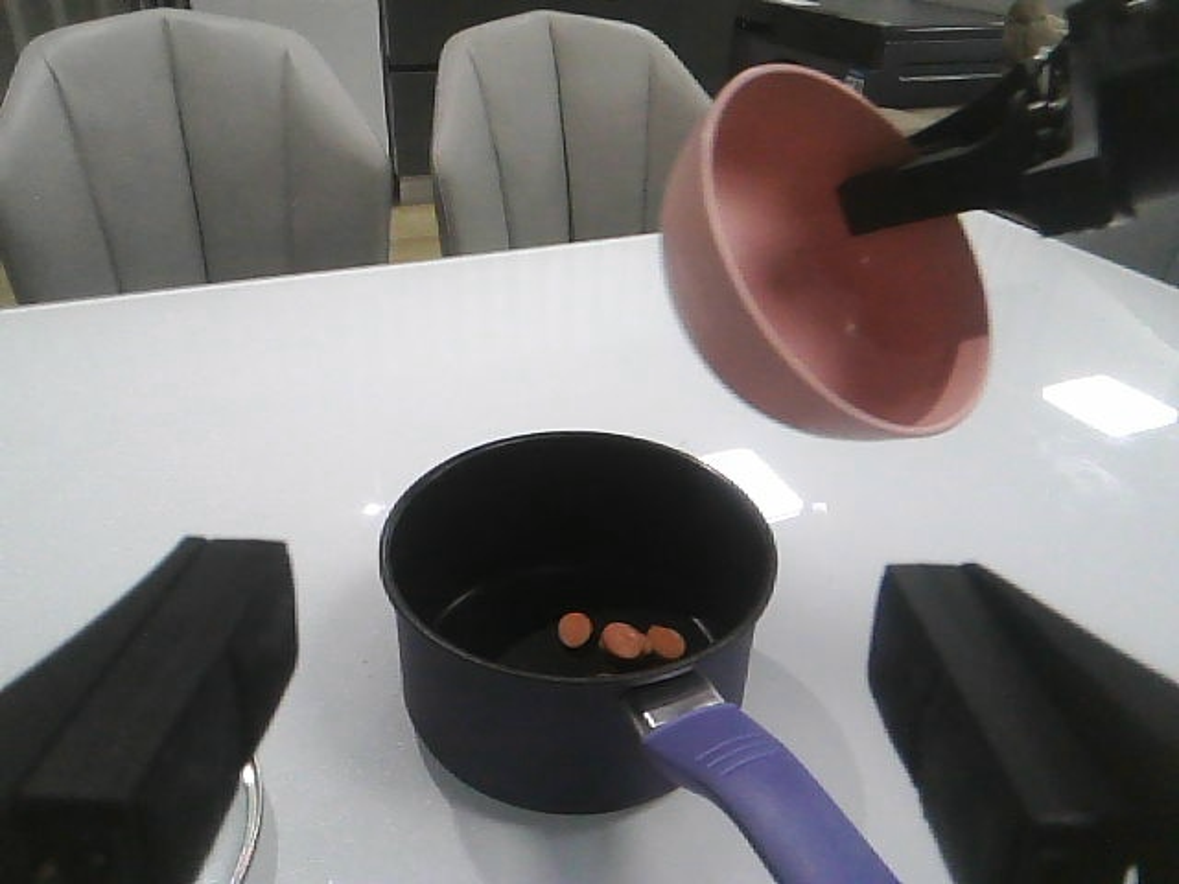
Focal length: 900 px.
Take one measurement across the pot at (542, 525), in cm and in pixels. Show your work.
Physical size ≈ 14.1 cm
Opposite edges: (433, 754), (750, 640)
Size in pixels = √((750 - 433)² + (754 - 640)²) = 337 px
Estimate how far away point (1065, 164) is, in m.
0.27
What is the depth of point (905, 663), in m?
0.10
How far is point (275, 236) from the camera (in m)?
1.19
